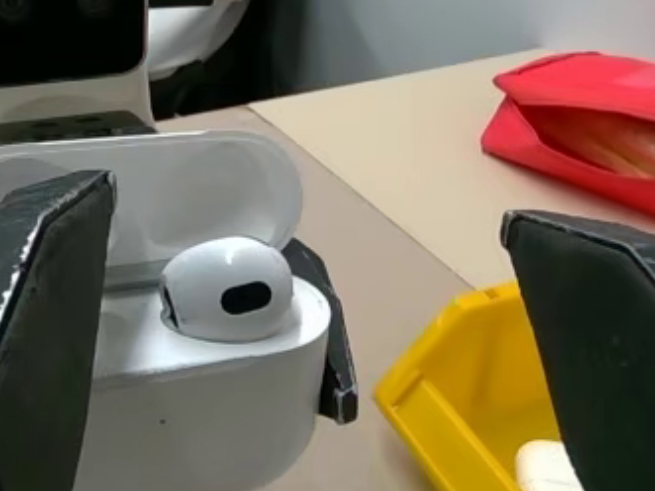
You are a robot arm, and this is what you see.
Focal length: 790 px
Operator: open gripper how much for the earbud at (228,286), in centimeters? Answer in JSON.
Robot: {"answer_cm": 2.0}
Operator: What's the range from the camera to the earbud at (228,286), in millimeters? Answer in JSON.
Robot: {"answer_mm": 119}
